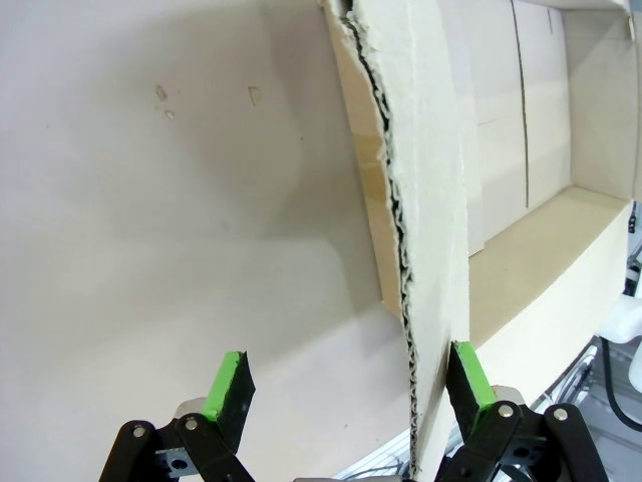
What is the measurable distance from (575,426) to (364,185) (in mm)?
217

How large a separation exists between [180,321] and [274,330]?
0.241ft

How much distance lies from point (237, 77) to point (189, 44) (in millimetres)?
37

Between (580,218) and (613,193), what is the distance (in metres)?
0.096

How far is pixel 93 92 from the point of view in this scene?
15.9cm

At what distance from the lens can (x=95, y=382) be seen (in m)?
0.212

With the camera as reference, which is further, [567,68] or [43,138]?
[567,68]

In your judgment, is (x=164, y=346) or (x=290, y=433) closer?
(x=164, y=346)

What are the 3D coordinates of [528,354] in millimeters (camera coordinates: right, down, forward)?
(174, 83, 277)

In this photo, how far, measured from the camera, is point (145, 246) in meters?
0.205

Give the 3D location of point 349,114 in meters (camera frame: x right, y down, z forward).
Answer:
(0.015, -0.101, 0.240)

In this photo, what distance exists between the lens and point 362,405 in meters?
0.357

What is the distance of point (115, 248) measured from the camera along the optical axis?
0.196m

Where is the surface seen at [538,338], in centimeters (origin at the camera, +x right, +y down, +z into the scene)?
(18.5, 7.0, 27.9)

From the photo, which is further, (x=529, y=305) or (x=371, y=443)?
(x=371, y=443)

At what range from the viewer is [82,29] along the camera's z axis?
5.55 inches

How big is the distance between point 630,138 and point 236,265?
460mm

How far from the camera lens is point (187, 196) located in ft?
0.684

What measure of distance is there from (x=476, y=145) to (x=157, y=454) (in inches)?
12.55

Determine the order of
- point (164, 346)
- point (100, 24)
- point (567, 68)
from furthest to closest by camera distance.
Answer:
1. point (567, 68)
2. point (164, 346)
3. point (100, 24)

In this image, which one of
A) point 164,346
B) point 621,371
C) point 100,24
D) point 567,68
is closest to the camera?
point 100,24

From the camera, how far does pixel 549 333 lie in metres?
0.289

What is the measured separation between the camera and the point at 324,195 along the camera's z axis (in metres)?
0.255
